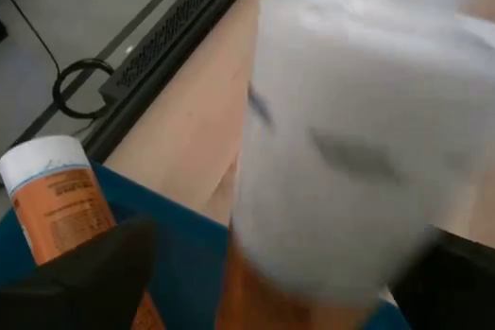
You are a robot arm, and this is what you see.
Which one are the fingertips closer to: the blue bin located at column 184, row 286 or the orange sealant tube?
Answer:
The orange sealant tube
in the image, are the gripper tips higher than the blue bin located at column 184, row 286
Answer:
Yes
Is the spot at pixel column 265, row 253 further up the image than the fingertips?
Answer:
No
